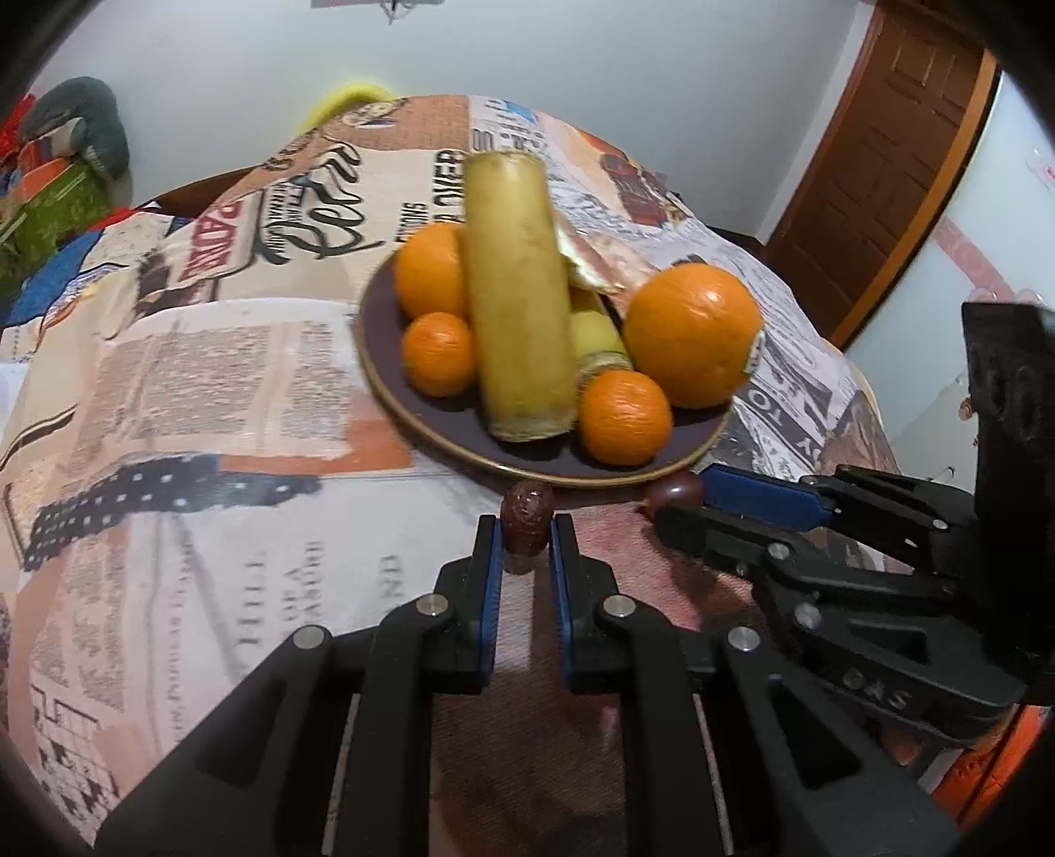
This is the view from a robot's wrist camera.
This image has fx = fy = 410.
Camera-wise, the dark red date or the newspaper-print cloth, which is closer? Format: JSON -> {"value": "dark red date"}
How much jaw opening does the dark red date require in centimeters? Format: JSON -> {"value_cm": 1.4}
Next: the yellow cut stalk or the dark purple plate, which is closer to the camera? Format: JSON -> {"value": "yellow cut stalk"}
